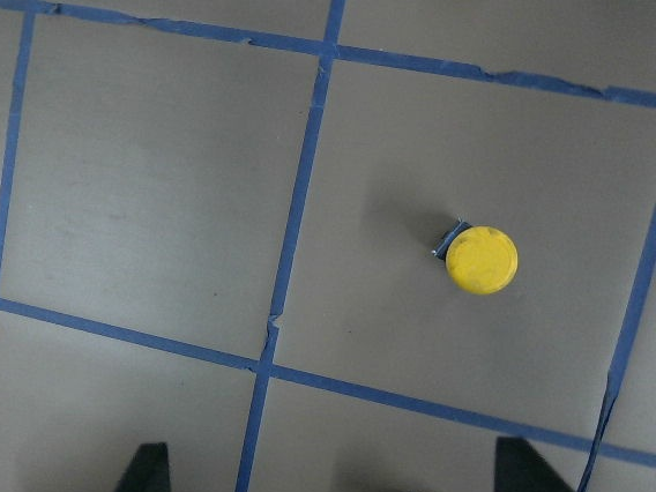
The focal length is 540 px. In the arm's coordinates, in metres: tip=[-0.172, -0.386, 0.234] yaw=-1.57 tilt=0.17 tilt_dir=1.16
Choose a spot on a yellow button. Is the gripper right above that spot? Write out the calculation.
Yellow button: at (483, 255)
Where the gripper would land: (359, 324)
Error right in the picture ≈ 0.074 m
Error up in the picture ≈ 0.053 m
Picture right, in the arm's axes = (cos(yaw), sin(yaw)) = (cos(-1.57), sin(-1.57)) = (0.001, -1.000)
Picture up, in the arm's axes = (-sin(yaw), cos(yaw)) = (1.000, 0.001)
Move = error right · picture right + error up · picture up = 0.074 · (0.001, -1.000) + 0.053 · (1.000, 0.001) = (0.053, -0.074) m
Target = tip + move = (-0.172, -0.386) + (0.053, -0.074) = (-0.119, -0.460) m
Length of the move = √(0.053² + (-0.074)²) = 0.091 m
Lined up (within 0.02 m)? 0.091 ≥ 0.02, so no
